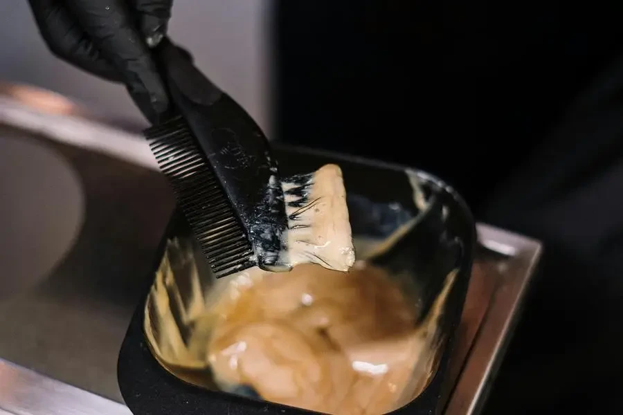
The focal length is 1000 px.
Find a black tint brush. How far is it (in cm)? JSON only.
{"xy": [219, 169], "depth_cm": 45.2}
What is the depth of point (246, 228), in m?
0.437
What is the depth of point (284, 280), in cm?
49.3
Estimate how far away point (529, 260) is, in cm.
52.4
